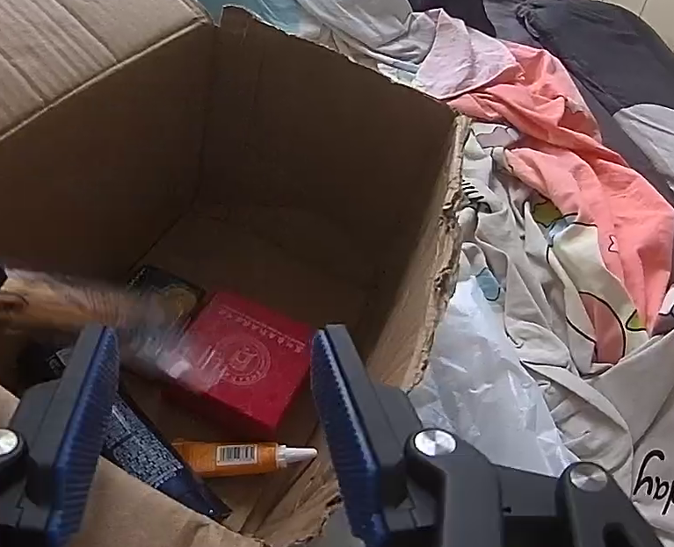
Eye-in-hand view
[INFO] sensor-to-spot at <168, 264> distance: 0.35 m.
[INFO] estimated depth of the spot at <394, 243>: 0.35 m.
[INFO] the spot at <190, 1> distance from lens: 0.28 m.
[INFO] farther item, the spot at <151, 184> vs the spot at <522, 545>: The spot at <151, 184>.
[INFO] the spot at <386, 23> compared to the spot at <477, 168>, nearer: The spot at <477, 168>.
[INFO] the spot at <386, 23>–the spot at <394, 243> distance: 0.40 m.
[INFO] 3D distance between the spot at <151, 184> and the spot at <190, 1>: 0.12 m.
